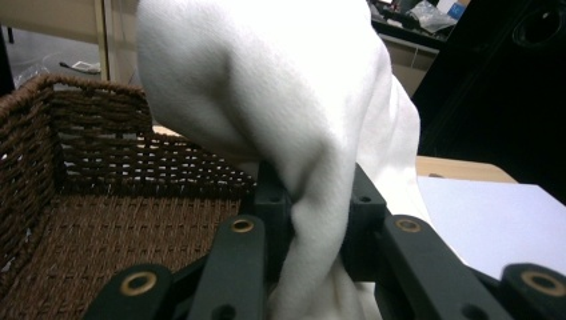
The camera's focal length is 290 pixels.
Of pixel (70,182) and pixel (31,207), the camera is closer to pixel (31,207).
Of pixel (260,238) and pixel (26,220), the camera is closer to pixel (260,238).
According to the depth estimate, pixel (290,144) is 80 millimeters from the camera.
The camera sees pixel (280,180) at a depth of 88 millimeters.
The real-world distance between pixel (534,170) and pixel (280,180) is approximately 1423 millimeters.
